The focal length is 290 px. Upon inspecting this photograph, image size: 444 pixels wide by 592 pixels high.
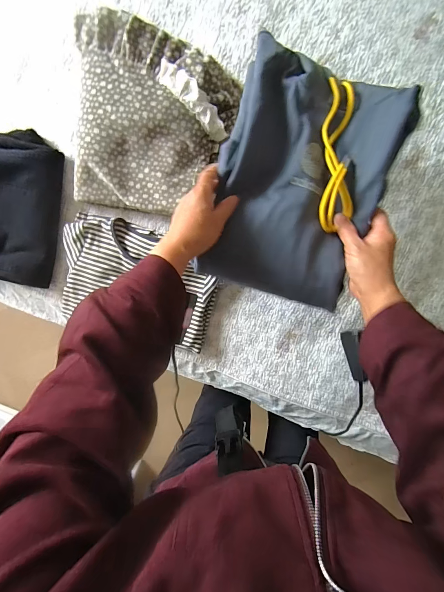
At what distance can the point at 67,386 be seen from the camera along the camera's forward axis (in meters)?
0.244

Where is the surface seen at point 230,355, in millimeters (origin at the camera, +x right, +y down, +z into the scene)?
(18, 126, 616)

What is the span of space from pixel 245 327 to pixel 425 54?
60.0 centimetres

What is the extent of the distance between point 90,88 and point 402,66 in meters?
0.556

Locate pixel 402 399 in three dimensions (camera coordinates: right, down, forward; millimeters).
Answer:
(187, 108, 305)

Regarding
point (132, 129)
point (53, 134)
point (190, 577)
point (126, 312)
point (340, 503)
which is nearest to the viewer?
point (190, 577)

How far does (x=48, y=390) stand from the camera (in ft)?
0.790

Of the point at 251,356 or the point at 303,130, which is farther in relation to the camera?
the point at 251,356

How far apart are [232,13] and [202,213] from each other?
0.450m

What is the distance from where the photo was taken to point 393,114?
0.367 meters

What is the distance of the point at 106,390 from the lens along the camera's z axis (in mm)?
239

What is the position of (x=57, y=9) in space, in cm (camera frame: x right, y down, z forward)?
(-30.2, -52.5, 53.6)

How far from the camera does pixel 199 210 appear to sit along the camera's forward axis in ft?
1.154

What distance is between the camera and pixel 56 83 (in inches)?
21.66

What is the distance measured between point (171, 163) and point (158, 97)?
0.331 ft

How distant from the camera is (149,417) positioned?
288 mm

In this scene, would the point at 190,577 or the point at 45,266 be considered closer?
the point at 190,577

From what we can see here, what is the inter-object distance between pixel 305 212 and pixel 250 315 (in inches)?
10.11

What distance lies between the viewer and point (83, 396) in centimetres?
23.6

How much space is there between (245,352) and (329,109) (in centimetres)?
43.7

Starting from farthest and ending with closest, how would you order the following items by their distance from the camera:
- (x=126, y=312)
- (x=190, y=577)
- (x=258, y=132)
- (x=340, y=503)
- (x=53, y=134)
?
(x=53, y=134) > (x=258, y=132) > (x=126, y=312) > (x=340, y=503) > (x=190, y=577)

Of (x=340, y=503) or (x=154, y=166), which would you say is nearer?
(x=340, y=503)

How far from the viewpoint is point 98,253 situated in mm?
566
